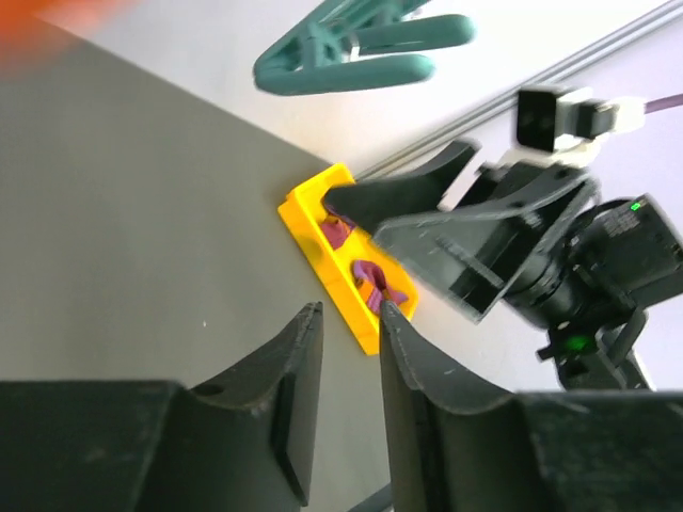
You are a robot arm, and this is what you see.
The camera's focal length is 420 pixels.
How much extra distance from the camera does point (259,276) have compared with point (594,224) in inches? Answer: It's 15.2 in deeper.
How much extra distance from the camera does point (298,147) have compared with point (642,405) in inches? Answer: It's 35.5 in deeper.
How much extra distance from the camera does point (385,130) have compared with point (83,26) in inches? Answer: It's 16.0 in deeper.
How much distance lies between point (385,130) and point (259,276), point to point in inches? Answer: Around 19.2 in.
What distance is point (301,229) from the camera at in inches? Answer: The camera is 30.1 in from point (301,229).
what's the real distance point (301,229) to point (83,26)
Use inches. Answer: Best guess: 17.0 in.
